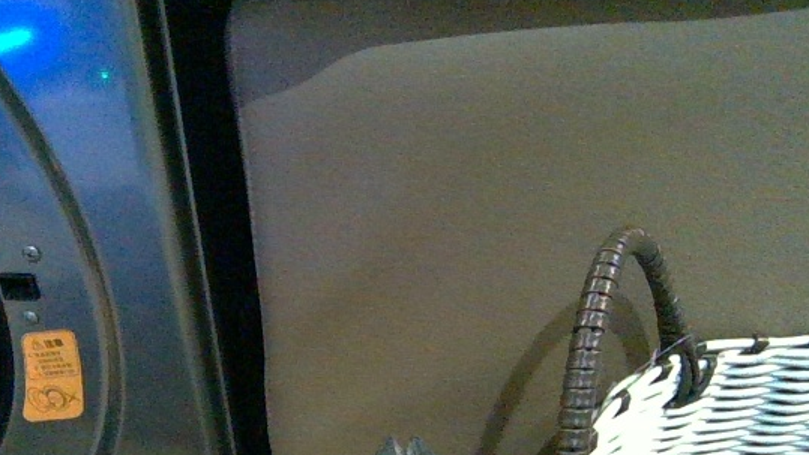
the orange sticker grasp width	3.5 centimeters
the plain grey cabinet at (460, 219) to the dark handle at (596, 353) dist	11.4 centimeters
depth of the plain grey cabinet	29.8 centimeters
